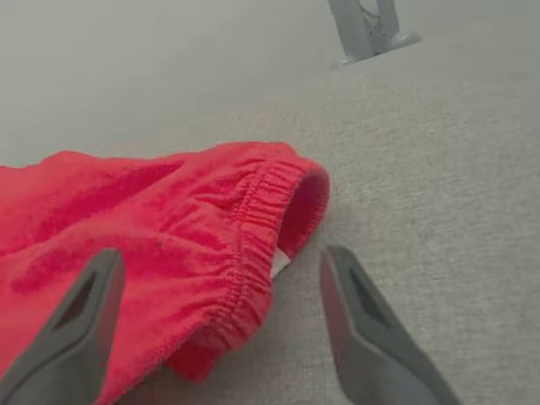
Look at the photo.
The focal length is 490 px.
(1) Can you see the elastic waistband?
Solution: yes
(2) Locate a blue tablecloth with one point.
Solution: I can't answer that: there isn't a blue tablecloth in the photo.
